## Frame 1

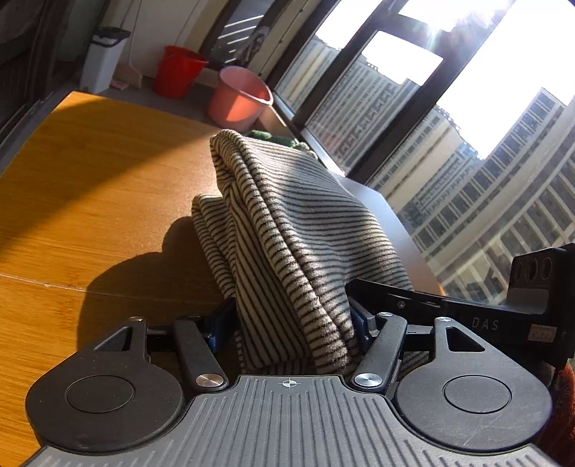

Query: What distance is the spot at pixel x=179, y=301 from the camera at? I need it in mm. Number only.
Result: 151
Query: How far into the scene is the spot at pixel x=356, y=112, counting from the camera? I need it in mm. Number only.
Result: 1364
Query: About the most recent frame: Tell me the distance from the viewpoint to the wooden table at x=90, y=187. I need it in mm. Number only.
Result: 160
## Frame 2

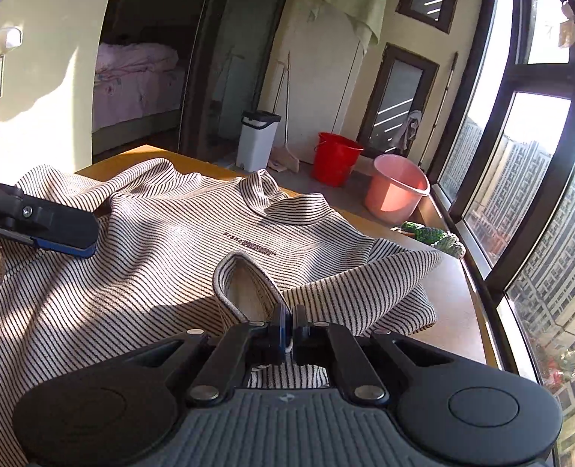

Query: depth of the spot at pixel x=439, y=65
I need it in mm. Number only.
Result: 1603
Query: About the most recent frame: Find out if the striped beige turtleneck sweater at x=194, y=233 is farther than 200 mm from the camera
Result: Yes
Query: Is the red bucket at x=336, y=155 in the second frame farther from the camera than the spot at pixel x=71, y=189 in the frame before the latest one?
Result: Yes
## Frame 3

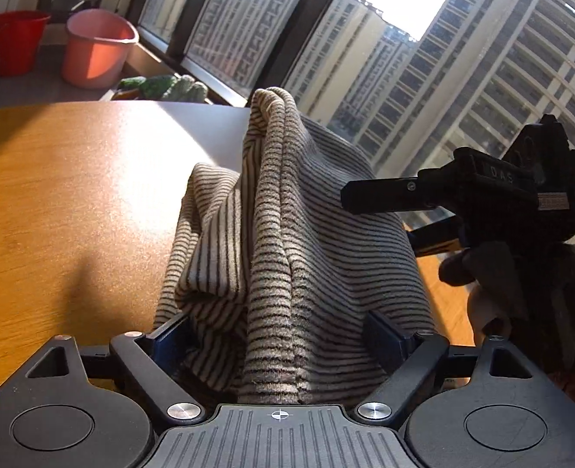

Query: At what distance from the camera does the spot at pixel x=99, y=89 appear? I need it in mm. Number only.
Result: 1292
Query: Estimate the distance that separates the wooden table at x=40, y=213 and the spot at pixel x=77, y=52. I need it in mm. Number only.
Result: 1590
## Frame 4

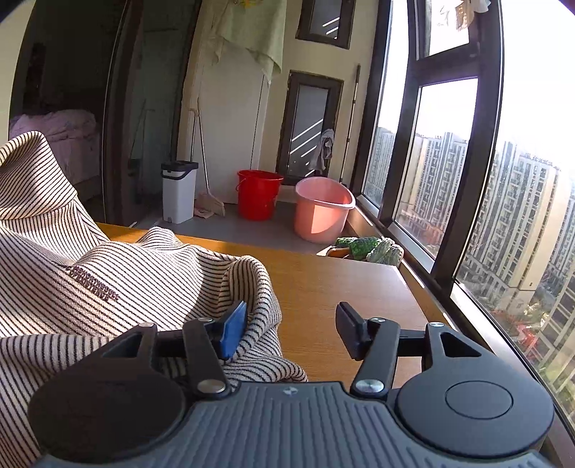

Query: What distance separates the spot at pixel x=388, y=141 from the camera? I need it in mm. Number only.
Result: 1668
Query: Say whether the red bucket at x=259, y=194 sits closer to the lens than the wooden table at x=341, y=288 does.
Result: No
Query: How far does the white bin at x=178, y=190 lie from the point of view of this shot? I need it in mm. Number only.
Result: 1564
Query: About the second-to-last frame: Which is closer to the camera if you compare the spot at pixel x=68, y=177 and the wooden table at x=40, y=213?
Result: wooden table at x=40, y=213
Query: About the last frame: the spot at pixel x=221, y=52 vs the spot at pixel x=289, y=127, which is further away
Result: spot at pixel x=289, y=127
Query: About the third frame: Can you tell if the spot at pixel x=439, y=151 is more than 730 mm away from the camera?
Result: Yes
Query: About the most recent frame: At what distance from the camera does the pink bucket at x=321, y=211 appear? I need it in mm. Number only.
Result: 1618
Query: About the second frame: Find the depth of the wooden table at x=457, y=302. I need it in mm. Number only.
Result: 292
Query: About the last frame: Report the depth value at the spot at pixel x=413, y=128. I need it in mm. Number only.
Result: 1310
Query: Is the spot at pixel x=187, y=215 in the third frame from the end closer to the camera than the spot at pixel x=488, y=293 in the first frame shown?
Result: Yes
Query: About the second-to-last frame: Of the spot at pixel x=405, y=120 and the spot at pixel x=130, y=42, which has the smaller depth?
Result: spot at pixel x=405, y=120
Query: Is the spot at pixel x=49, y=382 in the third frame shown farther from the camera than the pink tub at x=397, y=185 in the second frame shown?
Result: No
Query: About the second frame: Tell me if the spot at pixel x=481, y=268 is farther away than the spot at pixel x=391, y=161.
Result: No
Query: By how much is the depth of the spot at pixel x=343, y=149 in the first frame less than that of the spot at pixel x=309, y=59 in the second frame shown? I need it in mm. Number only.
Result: 368
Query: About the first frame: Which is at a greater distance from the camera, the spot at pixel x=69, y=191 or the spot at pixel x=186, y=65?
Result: spot at pixel x=186, y=65
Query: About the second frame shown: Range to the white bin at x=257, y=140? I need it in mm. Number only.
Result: 1702
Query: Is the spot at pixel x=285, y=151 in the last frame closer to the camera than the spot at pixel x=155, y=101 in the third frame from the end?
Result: No
